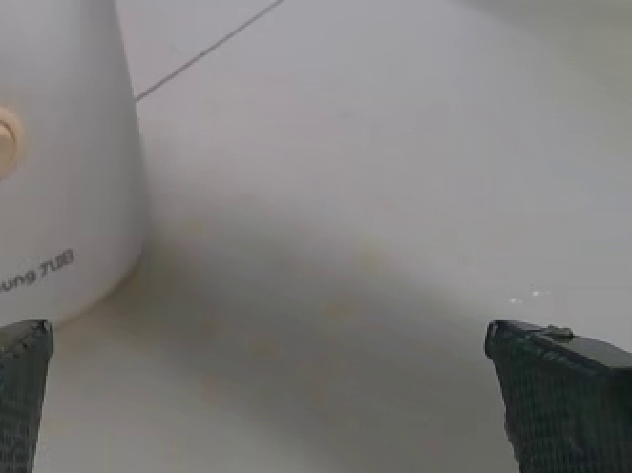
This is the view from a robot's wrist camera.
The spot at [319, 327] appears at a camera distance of 24.6 cm.
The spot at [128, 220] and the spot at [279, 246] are 5.7 cm apart.
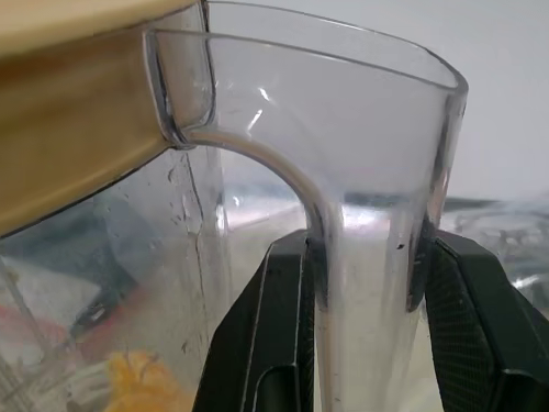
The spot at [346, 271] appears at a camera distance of 8.5 cm.
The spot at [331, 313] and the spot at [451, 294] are 2.9 cm apart.
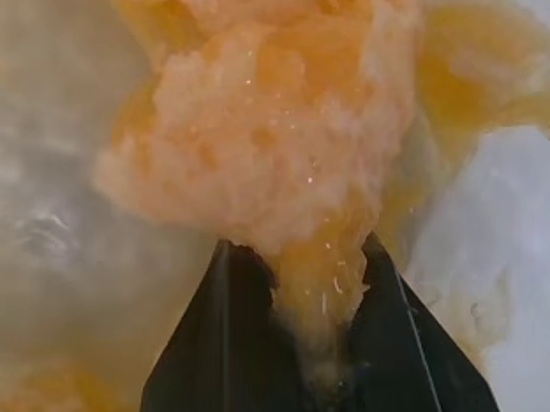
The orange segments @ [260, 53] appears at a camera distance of 6.8 cm.
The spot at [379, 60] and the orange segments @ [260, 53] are 1.3 cm apart.
